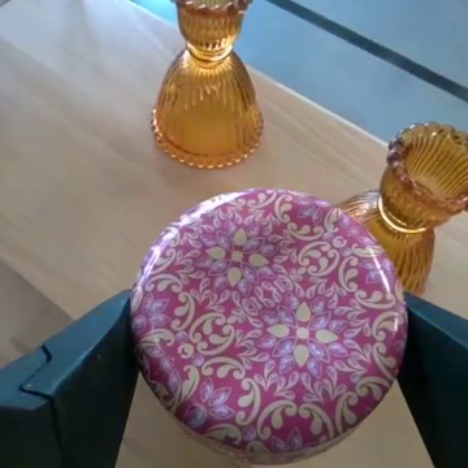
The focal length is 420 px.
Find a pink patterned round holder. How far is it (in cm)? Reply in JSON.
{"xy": [269, 316], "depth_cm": 8.6}
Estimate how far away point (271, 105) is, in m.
0.27
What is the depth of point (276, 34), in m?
1.59
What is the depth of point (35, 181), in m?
0.24
